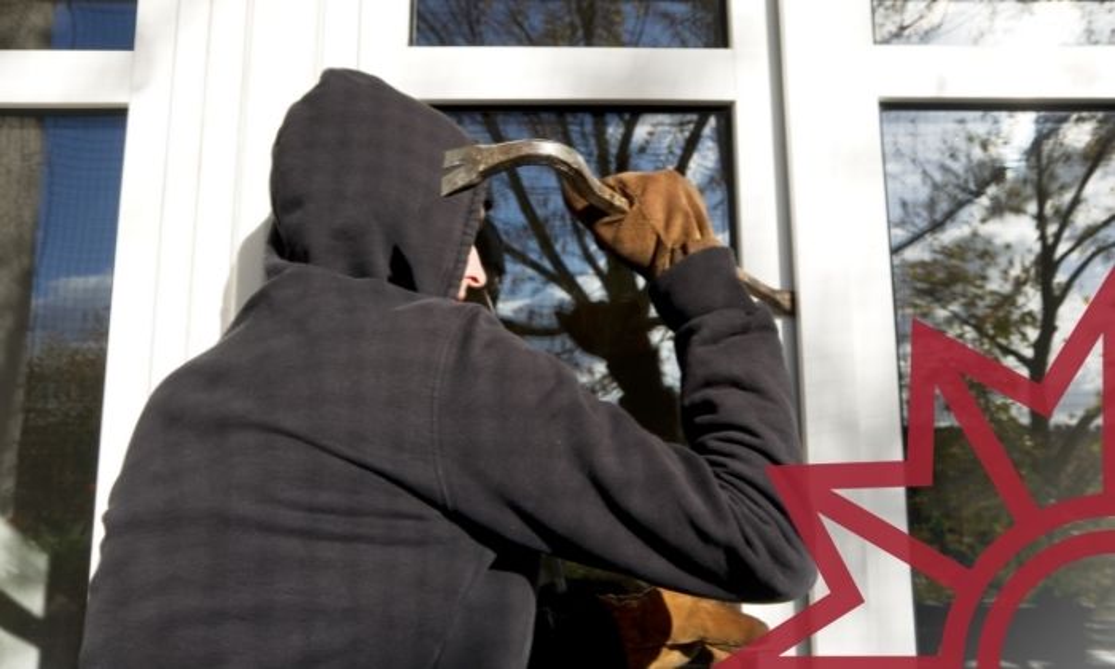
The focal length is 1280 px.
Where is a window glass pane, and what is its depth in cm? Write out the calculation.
Location: (1017, 309)
Edge pixels: (993, 113), (1031, 663)
Span in the image = √((1031 - 993)² + (663 - 113)²) = 551 px
Real span ≈ 72.9 cm
Distance from the camera = focal length · real span / span in the image = 1280 · 72.9 / 551 = 169.4 cm
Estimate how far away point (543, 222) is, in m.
1.710
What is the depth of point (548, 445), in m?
1.232
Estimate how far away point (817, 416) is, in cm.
160.7
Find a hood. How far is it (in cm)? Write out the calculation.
Location: (370, 187)
Edge pixels: (300, 101), (454, 293)
Span in the image = √((454 - 300)² + (293 - 101)²) = 246 px
Real span ≈ 26.4 cm
Distance from the camera = focal length · real span / span in the image = 1280 · 26.4 / 246 = 137.4 cm
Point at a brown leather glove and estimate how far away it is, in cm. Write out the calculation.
Location: (650, 220)
Edge pixels: (566, 204), (711, 228)
Span in the image = √((711 - 566)² + (228 - 204)²) = 147 px
Real span ≈ 16.9 cm
Distance from the camera = focal length · real span / span in the image = 1280 · 16.9 / 147 = 147.2 cm
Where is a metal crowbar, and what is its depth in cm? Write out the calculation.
Location: (575, 180)
Edge pixels: (454, 148), (792, 295)
Span in the image = √((792 - 454)² + (295 - 148)²) = 369 px
Real span ≈ 40.9 cm
Distance from the camera = focal length · real span / span in the image = 1280 · 40.9 / 369 = 141.9 cm
